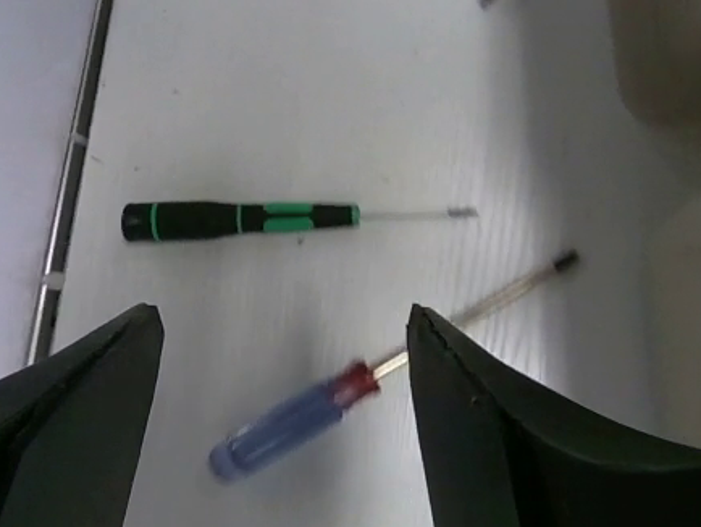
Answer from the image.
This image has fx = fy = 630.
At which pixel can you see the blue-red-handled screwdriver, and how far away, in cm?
x=306, y=414, 24.9 cm
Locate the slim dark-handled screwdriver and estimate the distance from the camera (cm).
x=230, y=220, 26.0 cm
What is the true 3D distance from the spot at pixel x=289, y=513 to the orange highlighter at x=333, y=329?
I don't see an orange highlighter.
